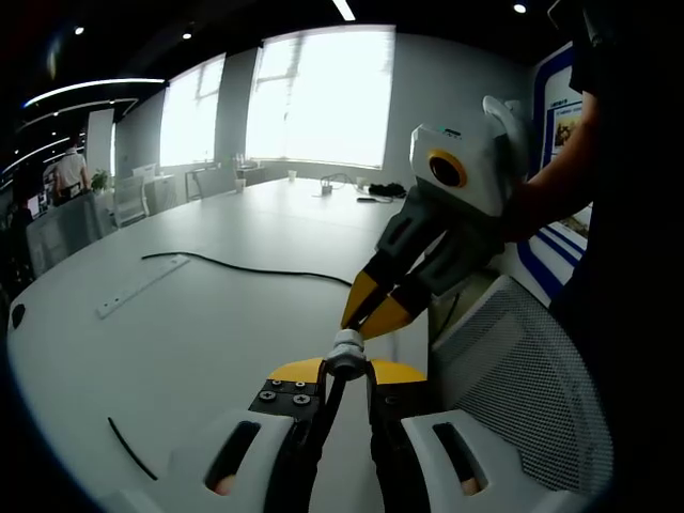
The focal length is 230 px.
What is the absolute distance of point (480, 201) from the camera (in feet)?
0.39

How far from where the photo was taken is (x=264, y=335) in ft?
1.04

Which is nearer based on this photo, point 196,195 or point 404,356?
point 404,356

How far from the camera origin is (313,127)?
2315mm

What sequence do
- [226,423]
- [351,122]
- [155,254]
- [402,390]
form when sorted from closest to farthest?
[226,423]
[402,390]
[155,254]
[351,122]

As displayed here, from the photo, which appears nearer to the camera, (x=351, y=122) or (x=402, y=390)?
(x=402, y=390)

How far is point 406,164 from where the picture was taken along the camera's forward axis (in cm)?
209.9

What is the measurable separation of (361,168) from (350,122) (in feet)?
1.84

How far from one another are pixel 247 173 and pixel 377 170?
5.129ft

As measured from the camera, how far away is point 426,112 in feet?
5.90

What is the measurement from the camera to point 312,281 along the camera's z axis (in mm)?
469

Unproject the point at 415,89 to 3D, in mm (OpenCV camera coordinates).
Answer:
(686, -1712, 1729)

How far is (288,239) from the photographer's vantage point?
654 millimetres

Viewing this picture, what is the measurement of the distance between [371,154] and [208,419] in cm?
250.3

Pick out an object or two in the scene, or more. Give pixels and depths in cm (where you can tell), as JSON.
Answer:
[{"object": "cable", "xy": [326, 410]}, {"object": "gland", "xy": [344, 351], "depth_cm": 11.3}]

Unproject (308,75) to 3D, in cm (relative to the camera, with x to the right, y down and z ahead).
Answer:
(-46.7, -221.9, 203.4)

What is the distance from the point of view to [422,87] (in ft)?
5.54

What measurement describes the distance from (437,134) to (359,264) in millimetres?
460
